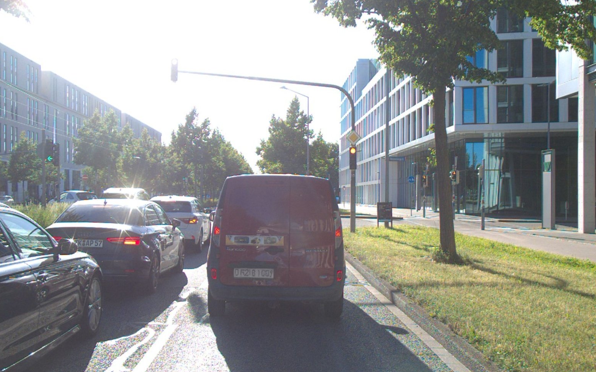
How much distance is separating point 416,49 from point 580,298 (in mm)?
6464

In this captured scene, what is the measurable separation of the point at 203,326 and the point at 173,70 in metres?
17.2

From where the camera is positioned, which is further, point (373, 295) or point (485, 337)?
point (373, 295)

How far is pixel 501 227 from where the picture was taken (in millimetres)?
33147

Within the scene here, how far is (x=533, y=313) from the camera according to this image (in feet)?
25.0

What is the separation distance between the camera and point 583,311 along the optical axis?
780 cm

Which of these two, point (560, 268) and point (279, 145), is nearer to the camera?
point (560, 268)

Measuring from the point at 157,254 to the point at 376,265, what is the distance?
4.86 m

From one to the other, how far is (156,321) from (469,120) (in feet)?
150

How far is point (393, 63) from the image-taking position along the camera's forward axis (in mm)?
14323

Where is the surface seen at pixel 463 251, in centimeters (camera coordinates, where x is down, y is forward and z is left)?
(169, 1668, -445)

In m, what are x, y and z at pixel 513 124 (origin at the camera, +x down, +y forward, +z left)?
(-4.60, 48.95, -17.01)

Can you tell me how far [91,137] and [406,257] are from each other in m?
59.4

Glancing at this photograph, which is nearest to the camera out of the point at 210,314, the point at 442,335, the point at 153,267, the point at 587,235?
the point at 442,335

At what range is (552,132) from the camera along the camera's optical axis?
5003 cm

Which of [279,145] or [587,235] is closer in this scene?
[587,235]

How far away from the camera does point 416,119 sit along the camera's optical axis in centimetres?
6296

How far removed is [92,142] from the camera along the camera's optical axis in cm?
6713

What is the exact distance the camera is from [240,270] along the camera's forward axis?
743 cm

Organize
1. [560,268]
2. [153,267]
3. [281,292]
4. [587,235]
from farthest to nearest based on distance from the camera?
[587,235] → [560,268] → [153,267] → [281,292]

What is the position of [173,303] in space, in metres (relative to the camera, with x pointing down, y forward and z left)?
(1.60, 8.78, 1.78)

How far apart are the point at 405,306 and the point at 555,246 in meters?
14.7

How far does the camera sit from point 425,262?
13.0 meters
